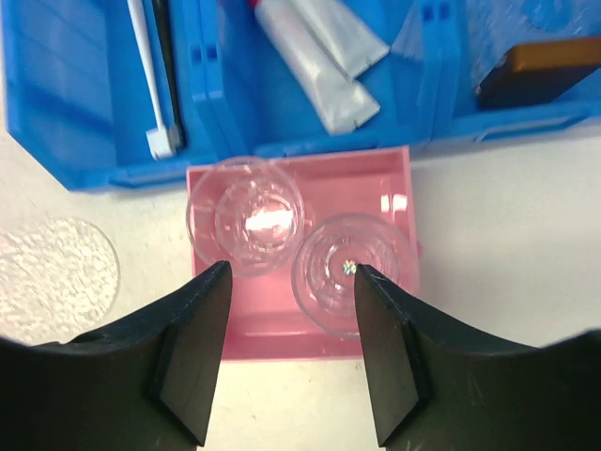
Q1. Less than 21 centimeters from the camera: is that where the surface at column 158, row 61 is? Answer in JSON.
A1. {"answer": false}

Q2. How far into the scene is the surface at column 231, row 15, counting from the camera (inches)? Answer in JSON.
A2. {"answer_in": 10.9}

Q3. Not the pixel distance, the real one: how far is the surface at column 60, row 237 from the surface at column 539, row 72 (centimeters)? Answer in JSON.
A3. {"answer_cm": 44.1}

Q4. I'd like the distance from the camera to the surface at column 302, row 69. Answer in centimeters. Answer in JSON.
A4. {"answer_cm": 32.3}

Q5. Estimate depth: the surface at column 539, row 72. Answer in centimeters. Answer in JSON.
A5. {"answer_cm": 25.1}

